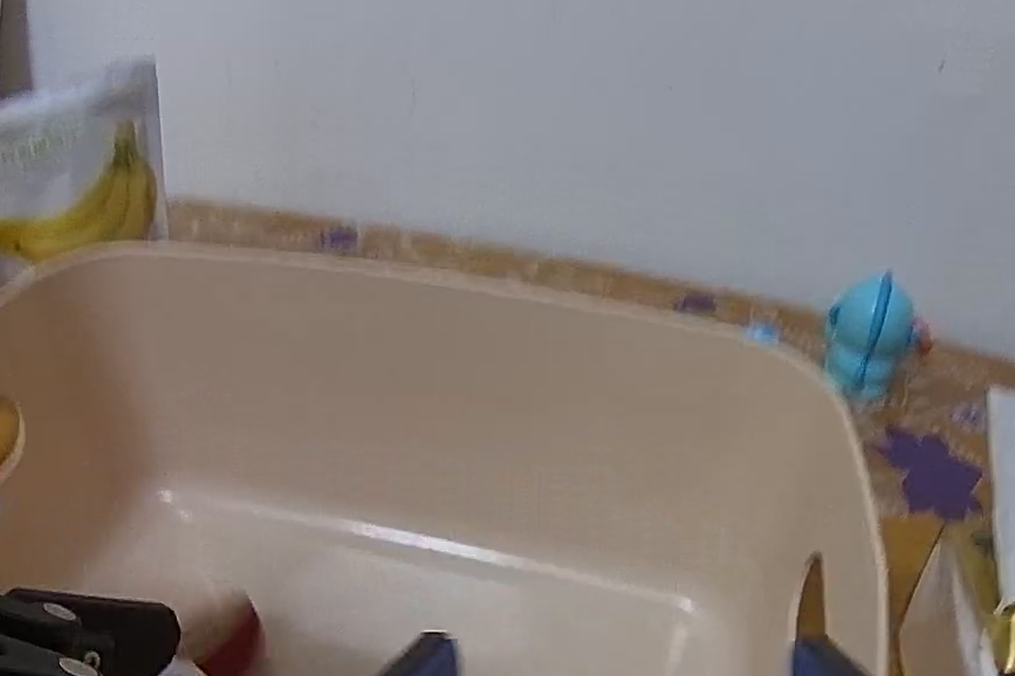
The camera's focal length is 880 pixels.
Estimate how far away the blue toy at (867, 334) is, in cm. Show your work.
Real size ~ 5.4 cm
Edges: (838, 298), (897, 372)
Apparent size = sqrt((897 - 838)**2 + (372 - 298)**2) = 95 px
Depth = focal length * real size / apparent size = 880 * 5.4 / 95 = 50.0 cm
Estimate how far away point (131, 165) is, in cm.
40.5
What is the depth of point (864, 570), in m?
0.209
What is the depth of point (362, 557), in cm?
33.5
